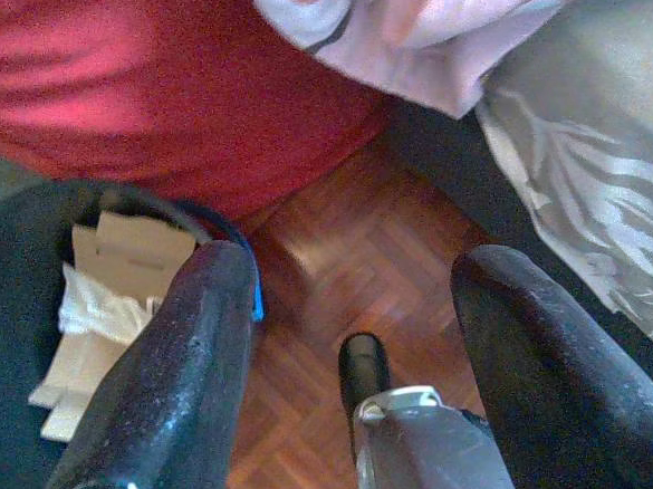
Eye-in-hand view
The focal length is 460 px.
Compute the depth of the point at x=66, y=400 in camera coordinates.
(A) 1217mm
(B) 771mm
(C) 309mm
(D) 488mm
D
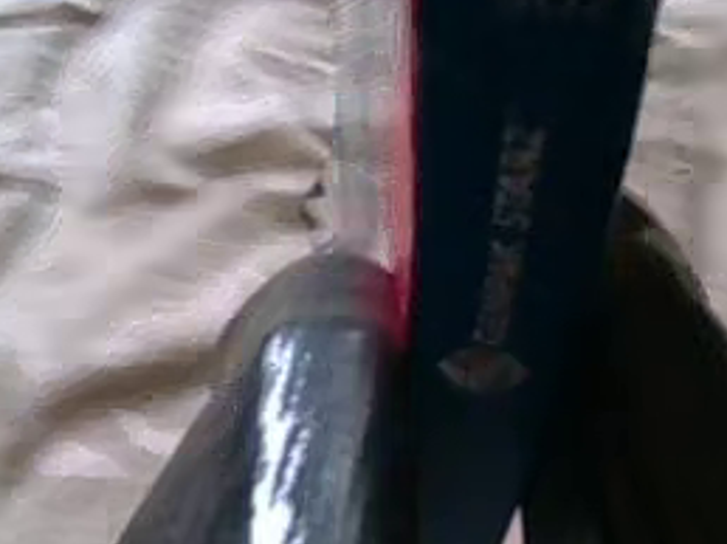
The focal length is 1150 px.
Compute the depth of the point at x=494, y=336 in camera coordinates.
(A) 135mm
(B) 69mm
B
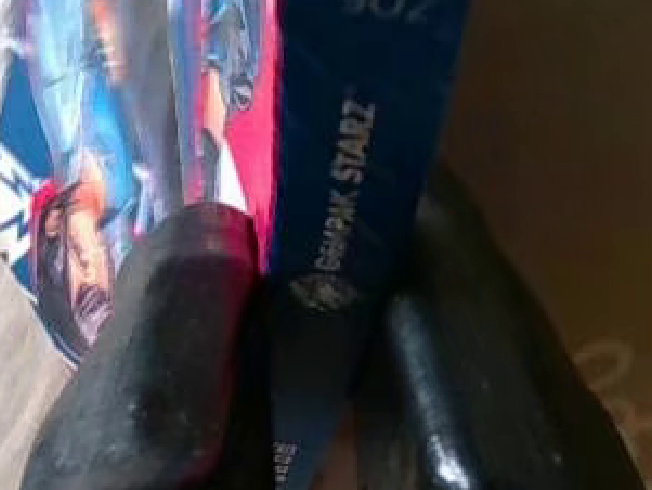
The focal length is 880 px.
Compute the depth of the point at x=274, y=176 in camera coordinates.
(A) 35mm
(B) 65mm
B
